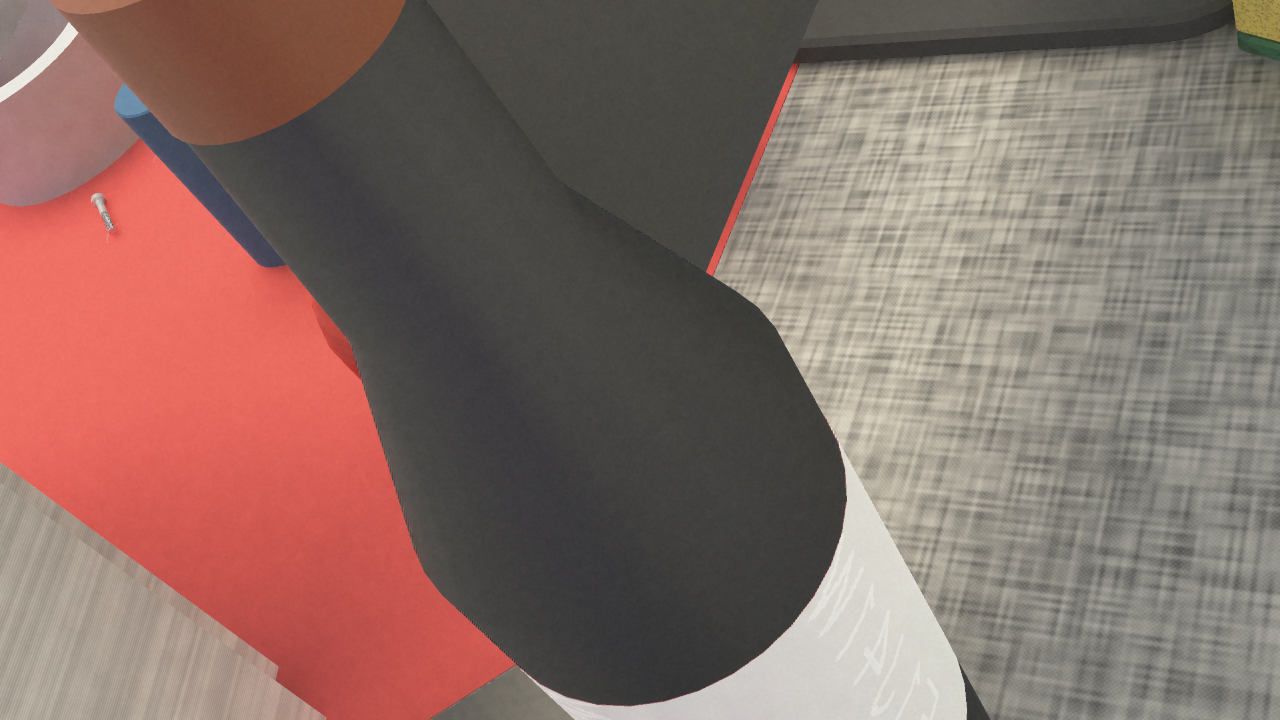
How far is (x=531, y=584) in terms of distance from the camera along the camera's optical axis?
0.580ft

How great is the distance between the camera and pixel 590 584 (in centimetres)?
17.5

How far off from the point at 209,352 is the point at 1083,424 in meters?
0.295

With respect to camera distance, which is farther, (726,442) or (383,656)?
(383,656)

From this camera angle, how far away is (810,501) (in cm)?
19.0

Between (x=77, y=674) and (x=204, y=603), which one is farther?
(x=204, y=603)

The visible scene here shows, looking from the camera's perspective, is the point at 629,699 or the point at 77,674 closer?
the point at 629,699

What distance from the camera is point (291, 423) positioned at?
1.449 feet

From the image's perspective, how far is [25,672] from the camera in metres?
0.279

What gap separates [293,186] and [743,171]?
6.73 inches

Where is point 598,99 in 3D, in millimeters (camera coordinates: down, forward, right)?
(-46, 251, -7)

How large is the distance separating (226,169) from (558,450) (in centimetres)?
5.0

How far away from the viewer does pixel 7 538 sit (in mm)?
281

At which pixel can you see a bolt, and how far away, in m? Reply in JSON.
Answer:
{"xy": [101, 204], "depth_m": 0.562}

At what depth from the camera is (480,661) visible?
0.357 metres

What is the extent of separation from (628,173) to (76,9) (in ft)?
0.466

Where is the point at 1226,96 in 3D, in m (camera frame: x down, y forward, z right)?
(-0.069, 0.368, 0.154)

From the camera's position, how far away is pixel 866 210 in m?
0.397
